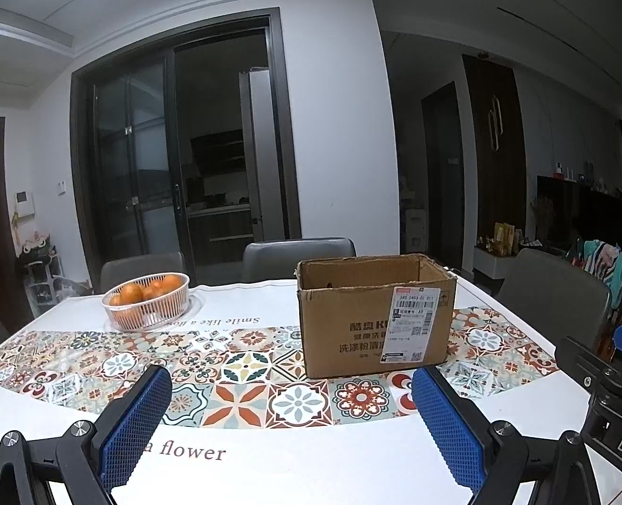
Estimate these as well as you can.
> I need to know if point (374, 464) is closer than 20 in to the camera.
yep
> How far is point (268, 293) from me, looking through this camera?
Roughly 31.0 in.
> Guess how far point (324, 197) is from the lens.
About 64.0 in from the camera.
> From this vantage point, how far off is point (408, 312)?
15.4 in, roughly.
